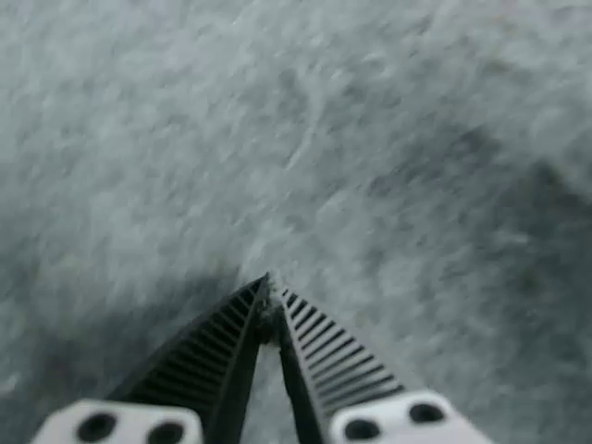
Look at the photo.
Pixel 288,273 — depth, in centimeters? Round it. Format: JSON
Answer:
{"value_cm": 16}
Work out how far pixel 558,153 is from the camera's viewpoint. (Unit: centimeters) Round it. Format: JSON
Answer:
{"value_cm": 16}
Find the depth of pixel 234,92. (Unit: centimeters) Round it. Format: JSON
Answer:
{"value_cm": 18}
From the camera's point of view, which is nearer: pixel 511,150 or pixel 365,376? Format: JSON
Answer:
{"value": "pixel 365,376"}
Depth estimate for pixel 129,324, please. (Unit: centimeters) Round it. Format: JSON
Answer:
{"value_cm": 15}
Where along the depth axis is pixel 387,311, counting from the camera, in centimeters? Round it. Format: JSON
Answer:
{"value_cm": 15}
